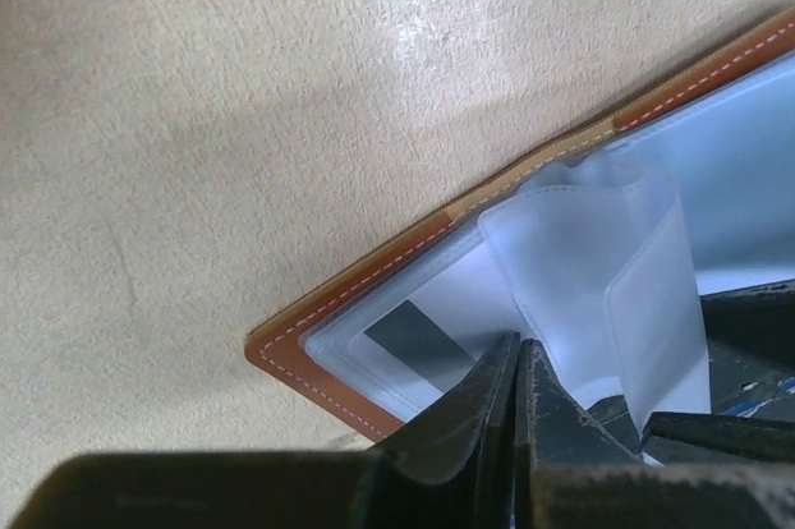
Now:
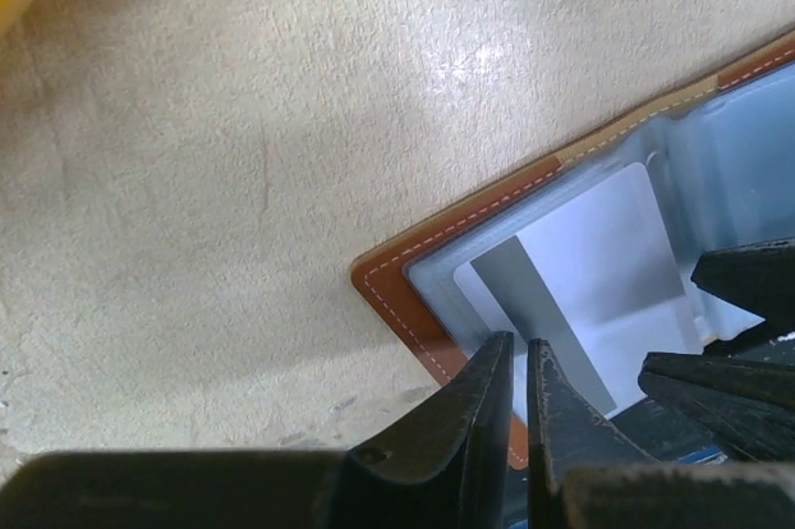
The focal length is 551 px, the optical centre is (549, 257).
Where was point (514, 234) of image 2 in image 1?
[408, 297]
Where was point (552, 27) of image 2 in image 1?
[421, 87]
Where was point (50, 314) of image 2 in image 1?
out of view
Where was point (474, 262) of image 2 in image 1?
[369, 331]
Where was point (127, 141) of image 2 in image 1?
out of view
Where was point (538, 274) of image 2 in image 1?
[447, 325]
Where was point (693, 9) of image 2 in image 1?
[579, 48]
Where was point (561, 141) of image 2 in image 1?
[452, 194]
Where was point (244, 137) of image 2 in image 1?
[91, 238]
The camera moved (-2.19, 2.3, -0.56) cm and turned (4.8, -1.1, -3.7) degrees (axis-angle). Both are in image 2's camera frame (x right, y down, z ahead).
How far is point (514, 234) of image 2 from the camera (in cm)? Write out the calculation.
Match in image 1: (408, 297)
Lens distortion: small
Without the rotation = (408, 297) rotated by (-4.8, 1.1, 3.7) degrees = (414, 335)
Disparity in y = 335 − 234 = 101 px
Pixels from centre = 335 − 257 = 78 px
Depth = (focal length × move down − pixels from centre × move ahead) ÷ disparity = (551 × 2.3 − 78 × (-0.56)) ÷ 101 = (1267.3 − (-43.68)) ÷ 101 = 1310.98 ÷ 101 = 13.0 cm
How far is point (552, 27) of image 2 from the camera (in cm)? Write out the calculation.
Match in image 1: (421, 87)
Lens distortion: small
Without the rotation = (421, 87) rotated by (-4.8, 1.1, 3.7) degrees = (444, 130)
Disparity in x = 444 − 552 = -108 px
Pixels from centre = 444 − 549 = -105 px
Depth = (focal length × move right − pixels from centre × move ahead) ÷ disparity = (551 × (-2.19) − (-105) × (-0.56)) ÷ (-108) = (-1206.69 − 58.8) ÷ (-108) = -1265.49 ÷ (-108) = 11.7 cm
